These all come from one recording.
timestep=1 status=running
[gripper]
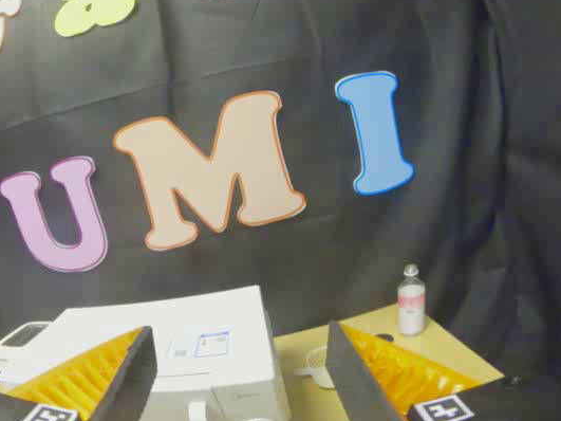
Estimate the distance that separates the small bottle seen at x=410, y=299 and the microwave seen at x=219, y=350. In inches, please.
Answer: 16.4 inches or so.
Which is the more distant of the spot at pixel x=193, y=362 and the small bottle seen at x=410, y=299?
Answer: The small bottle seen at x=410, y=299 is deeper.
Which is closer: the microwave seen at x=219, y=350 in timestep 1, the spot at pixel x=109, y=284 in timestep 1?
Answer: The microwave seen at x=219, y=350 in timestep 1, it seems.
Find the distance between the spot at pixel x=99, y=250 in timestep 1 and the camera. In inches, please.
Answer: The depth is 27.1 inches.
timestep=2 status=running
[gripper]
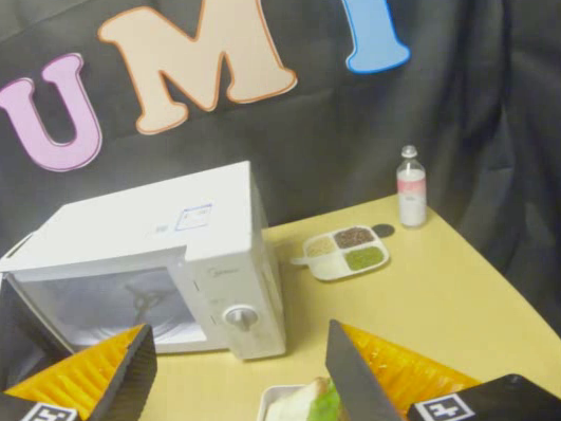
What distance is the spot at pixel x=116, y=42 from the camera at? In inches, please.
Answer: I'd estimate 22.1 inches.
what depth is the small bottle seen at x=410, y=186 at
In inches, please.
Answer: I'd say 24.8 inches.
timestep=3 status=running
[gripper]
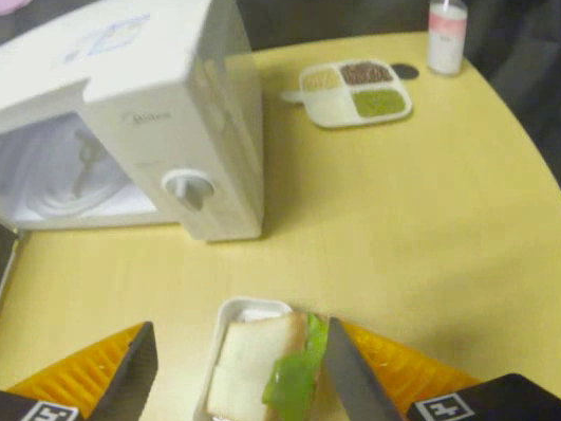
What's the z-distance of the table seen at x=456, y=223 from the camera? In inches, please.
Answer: That's 13.6 inches.
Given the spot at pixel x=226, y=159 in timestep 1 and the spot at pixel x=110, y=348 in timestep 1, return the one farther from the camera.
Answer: The spot at pixel x=226, y=159 in timestep 1 is further away.
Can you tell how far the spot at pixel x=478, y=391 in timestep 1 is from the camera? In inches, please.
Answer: Estimated at 3.0 inches.
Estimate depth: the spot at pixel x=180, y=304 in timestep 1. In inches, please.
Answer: 22.0 inches.
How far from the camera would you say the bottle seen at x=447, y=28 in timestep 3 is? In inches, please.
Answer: The depth is 14.7 inches.
